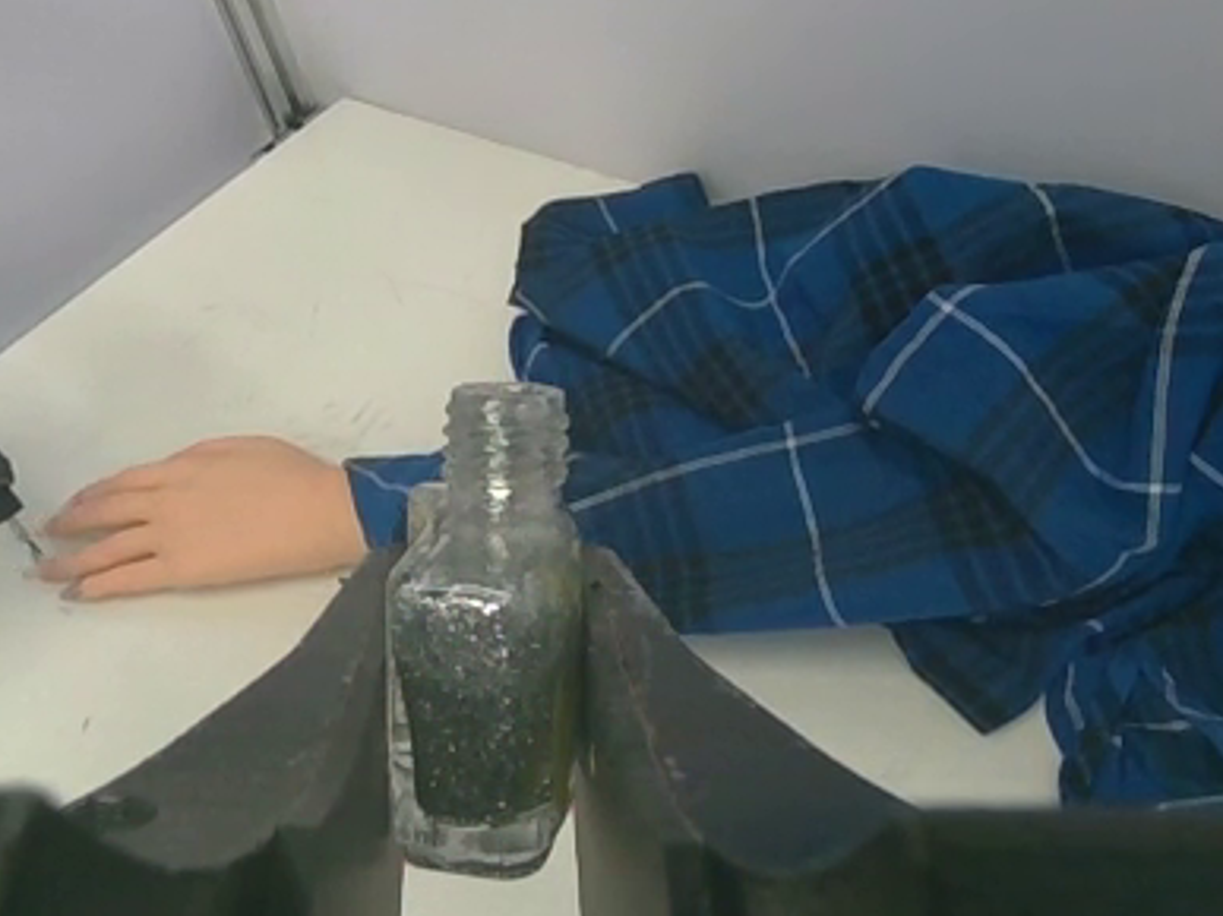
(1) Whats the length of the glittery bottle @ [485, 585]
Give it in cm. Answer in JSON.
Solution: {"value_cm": 4.6}
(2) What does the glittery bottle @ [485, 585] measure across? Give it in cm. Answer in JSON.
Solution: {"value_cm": 1.7}
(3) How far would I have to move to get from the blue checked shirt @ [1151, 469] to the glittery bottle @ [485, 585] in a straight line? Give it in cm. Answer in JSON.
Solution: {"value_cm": 36.9}
